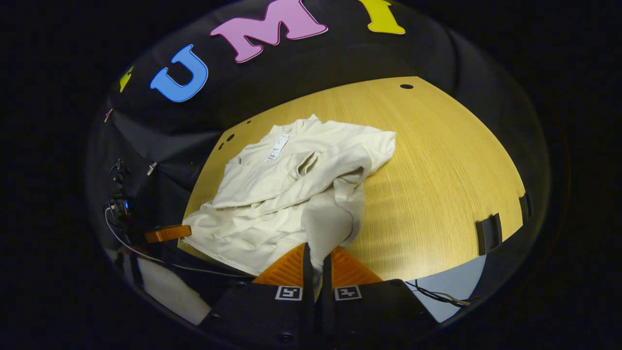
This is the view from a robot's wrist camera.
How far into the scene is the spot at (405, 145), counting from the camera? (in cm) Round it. 30 cm
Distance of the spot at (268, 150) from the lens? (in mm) 474 mm
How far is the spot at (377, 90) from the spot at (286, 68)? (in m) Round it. 0.38 m
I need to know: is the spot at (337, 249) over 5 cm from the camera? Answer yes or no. yes
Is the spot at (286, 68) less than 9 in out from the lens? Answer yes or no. no
